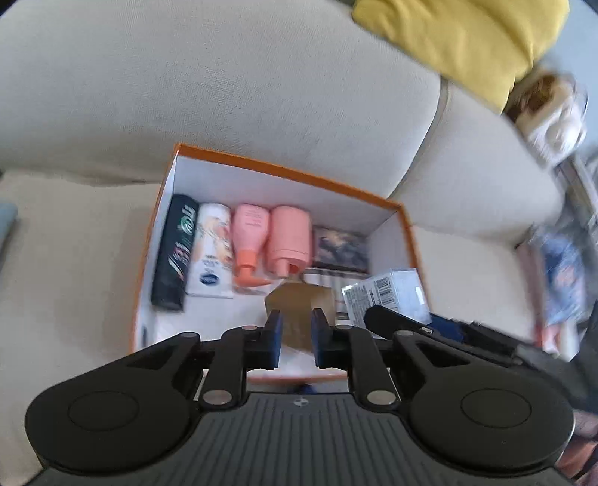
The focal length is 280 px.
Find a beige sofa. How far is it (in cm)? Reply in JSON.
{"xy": [232, 86], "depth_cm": 27.6}
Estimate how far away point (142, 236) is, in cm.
29.4
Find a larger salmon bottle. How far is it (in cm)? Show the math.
Pixel: (290, 239)
Edge pixels: (288, 206), (288, 276)
Span in pixels = 276 − 206 = 70 px
Actual span ≈ 8.3 cm
Distance from the camera = focal length × actual span ÷ span in pixels = 280 × 8.3 ÷ 70 = 33.2 cm
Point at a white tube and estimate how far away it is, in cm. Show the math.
Pixel: (210, 256)
Edge pixels: (210, 297), (216, 203)
Span in pixels = √((216 − 210)² + (297 − 203)²) = 94 px
Actual span ≈ 10.9 cm
Distance from the camera = focal length × actual span ÷ span in pixels = 280 × 10.9 ÷ 94 = 32.5 cm
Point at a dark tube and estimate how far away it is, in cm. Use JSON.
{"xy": [175, 256], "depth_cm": 27.0}
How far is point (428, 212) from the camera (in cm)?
52.1
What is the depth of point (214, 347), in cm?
8.8
